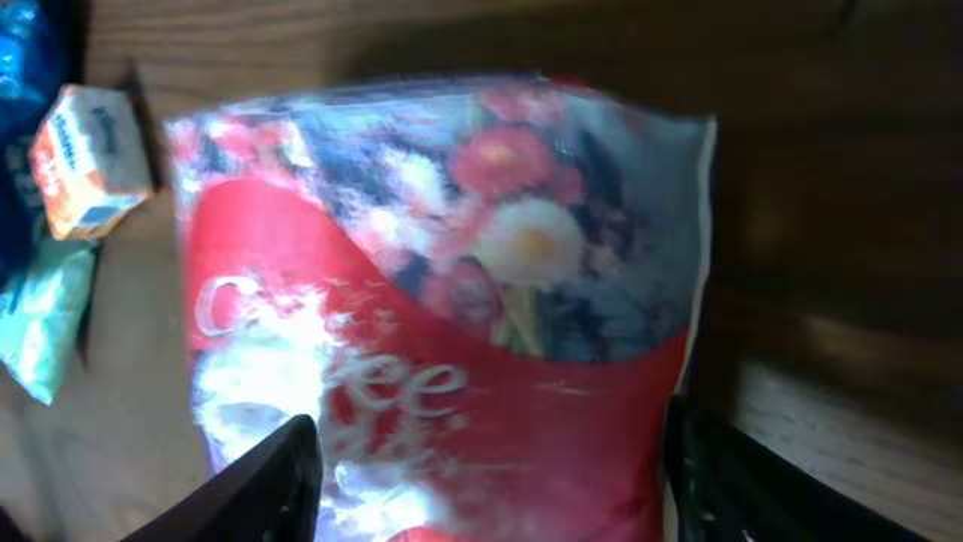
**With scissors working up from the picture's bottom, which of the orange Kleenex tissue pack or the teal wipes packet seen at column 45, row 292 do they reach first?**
the teal wipes packet

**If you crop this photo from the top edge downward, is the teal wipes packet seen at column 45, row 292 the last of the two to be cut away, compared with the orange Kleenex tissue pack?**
yes

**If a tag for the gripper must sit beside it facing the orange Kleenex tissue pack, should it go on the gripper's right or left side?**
left

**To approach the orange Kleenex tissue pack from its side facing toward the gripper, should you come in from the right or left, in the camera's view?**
right

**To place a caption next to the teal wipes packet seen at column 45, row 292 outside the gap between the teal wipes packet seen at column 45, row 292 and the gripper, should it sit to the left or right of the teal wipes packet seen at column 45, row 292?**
left

